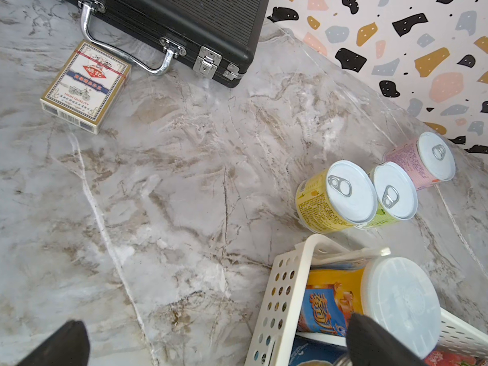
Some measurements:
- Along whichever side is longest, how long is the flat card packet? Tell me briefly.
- The estimated length of the flat card packet is 90mm.
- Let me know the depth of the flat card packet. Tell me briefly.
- Looking through the camera, the flat card packet is about 291mm away.
